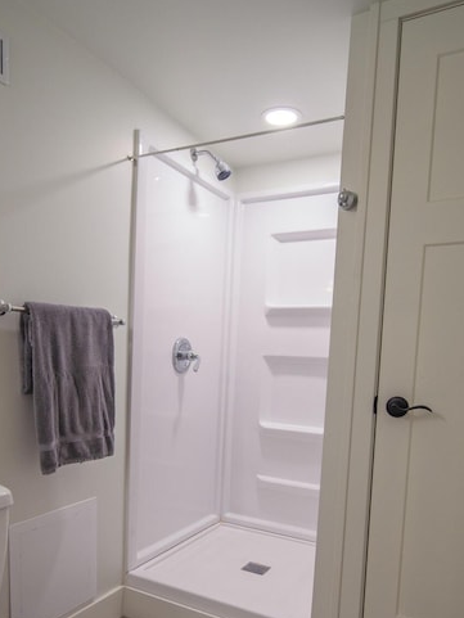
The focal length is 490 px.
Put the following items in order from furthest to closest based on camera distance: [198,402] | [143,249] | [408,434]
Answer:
[198,402] → [143,249] → [408,434]

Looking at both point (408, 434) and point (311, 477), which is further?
point (311, 477)

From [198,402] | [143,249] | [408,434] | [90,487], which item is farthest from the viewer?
[198,402]

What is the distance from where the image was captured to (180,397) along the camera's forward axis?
2468mm

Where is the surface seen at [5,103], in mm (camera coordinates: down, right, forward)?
(-632, -719, 1633)

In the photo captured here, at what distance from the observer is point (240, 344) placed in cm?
297

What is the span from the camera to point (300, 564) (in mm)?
2284

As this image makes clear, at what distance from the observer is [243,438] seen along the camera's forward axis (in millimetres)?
2887

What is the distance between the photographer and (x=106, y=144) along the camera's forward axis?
6.66ft

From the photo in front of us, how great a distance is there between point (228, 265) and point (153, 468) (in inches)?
50.0

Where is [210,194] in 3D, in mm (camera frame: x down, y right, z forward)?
(-579, -126, 2737)

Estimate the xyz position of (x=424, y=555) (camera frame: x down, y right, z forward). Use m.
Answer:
(0.78, 0.60, 1.48)

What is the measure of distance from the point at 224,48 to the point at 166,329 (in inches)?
44.8

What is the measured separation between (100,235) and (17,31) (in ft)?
2.23

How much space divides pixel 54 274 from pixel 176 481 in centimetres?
126

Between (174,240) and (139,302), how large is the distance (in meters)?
0.42

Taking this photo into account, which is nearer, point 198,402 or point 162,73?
point 162,73

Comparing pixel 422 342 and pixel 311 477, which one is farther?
pixel 311 477

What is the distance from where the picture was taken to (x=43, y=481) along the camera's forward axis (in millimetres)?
1654

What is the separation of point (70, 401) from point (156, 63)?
1329 millimetres

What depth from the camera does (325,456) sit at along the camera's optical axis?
1.63 meters

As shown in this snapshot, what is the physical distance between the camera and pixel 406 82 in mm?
1674

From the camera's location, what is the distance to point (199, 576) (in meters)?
2.06
